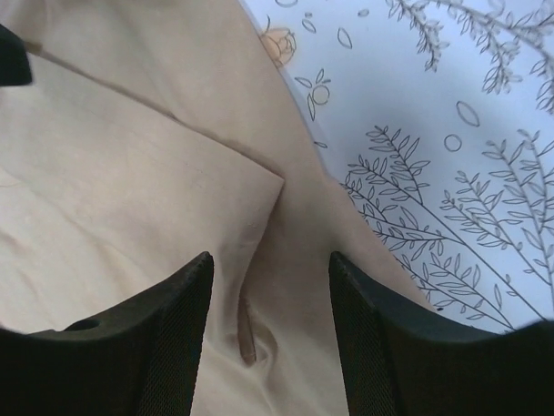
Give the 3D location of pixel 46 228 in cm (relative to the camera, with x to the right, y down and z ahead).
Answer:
(-14.3, 1.2, 21.7)

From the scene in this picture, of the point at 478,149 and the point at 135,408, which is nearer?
the point at 135,408

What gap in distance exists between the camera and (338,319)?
0.399ft

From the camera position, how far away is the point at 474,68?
129 millimetres

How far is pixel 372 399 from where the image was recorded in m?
0.080

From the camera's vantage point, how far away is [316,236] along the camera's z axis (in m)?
0.154

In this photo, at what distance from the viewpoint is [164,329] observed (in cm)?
8.1

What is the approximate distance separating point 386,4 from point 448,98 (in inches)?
1.71

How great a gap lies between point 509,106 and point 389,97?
0.041 metres

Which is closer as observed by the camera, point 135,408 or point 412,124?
point 135,408

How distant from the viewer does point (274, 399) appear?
17.2 centimetres

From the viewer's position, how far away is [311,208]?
0.504 feet

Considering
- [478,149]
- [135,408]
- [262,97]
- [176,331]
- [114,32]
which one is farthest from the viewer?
[114,32]

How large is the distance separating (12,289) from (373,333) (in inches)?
10.07

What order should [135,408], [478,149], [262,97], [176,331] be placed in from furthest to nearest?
[262,97] → [478,149] → [176,331] → [135,408]

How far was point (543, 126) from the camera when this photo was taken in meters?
0.124

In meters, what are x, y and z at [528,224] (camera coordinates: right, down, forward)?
(0.091, 0.006, 0.129)

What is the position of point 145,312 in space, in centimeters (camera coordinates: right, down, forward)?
(-3.1, 2.5, 8.3)

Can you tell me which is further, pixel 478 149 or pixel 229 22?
pixel 229 22

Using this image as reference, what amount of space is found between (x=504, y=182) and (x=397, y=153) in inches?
1.54

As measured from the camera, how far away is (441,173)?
13.8cm

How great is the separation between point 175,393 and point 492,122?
136 millimetres

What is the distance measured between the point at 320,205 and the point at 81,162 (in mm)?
130
